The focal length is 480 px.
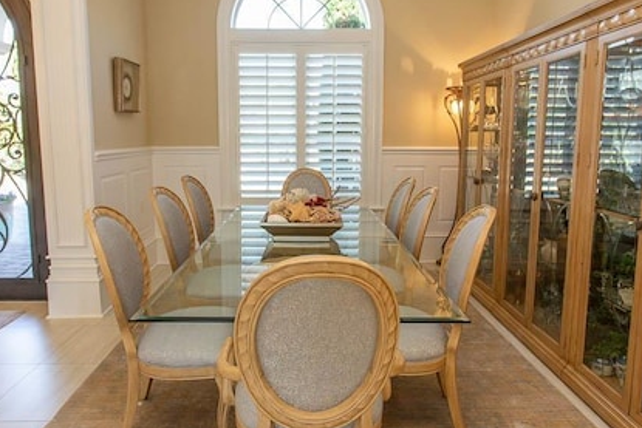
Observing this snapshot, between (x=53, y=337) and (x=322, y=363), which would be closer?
(x=322, y=363)

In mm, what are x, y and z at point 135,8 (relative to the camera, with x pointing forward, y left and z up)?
(4285, 1681, 1863)

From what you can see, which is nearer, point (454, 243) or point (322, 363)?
point (322, 363)

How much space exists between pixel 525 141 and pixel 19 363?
3.35 meters

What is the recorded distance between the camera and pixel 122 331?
6.42 feet

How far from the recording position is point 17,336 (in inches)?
124

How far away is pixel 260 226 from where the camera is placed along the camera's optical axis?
2905 millimetres

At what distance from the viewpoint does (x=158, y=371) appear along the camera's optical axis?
198 cm

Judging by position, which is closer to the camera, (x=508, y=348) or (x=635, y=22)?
(x=635, y=22)

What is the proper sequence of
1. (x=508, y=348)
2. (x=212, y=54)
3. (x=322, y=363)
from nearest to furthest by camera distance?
(x=322, y=363) → (x=508, y=348) → (x=212, y=54)

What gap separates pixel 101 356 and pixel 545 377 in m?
2.53

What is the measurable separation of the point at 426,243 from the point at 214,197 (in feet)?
7.23

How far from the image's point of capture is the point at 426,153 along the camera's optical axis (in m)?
4.81

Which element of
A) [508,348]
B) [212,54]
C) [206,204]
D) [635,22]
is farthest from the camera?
[212,54]

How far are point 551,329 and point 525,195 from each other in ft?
2.75

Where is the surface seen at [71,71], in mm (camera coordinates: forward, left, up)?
(3283, 1723, 986)

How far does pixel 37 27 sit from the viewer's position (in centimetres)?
322

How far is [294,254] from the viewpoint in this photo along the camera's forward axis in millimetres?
2407

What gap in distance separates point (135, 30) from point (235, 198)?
180 cm

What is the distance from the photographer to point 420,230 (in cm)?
277

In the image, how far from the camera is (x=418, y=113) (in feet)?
15.6

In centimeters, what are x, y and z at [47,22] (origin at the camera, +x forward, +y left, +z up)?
(322, 187, 131)

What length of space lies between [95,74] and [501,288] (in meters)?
3.30
